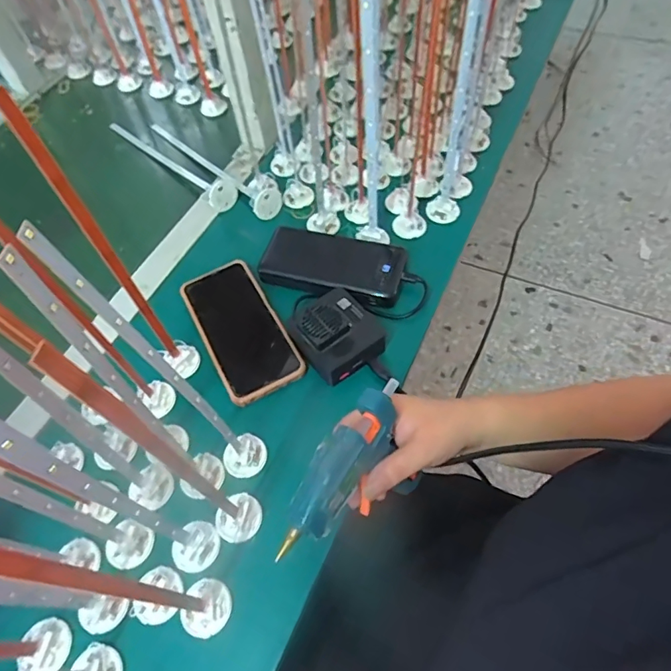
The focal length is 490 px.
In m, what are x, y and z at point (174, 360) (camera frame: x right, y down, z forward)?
(-0.160, 0.025, 0.481)

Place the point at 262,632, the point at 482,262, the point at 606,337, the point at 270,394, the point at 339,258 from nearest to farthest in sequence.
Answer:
the point at 262,632, the point at 270,394, the point at 339,258, the point at 606,337, the point at 482,262

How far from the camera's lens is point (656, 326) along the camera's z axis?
1300 millimetres

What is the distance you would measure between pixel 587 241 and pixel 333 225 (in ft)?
3.902

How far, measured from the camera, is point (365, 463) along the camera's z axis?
344mm

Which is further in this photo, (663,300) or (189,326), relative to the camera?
(663,300)

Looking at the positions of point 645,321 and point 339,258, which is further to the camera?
point 645,321

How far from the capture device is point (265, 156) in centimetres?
66.2

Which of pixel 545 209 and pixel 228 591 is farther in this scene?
pixel 545 209

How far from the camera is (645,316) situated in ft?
4.331

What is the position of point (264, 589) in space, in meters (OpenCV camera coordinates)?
(-0.056, 0.200, 0.383)

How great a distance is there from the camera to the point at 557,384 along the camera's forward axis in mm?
1235

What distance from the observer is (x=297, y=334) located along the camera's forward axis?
49.6 cm

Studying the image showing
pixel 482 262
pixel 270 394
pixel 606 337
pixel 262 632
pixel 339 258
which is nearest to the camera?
pixel 262 632

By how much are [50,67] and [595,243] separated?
4.713ft

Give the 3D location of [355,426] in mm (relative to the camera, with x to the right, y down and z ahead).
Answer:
(16, 70, 373)

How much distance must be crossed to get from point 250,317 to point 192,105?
0.424 m

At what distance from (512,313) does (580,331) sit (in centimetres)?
17.7

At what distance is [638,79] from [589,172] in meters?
0.594

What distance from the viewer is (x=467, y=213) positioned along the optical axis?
598 millimetres

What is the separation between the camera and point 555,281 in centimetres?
140.1

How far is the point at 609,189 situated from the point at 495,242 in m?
0.441

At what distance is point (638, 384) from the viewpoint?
15.96 inches
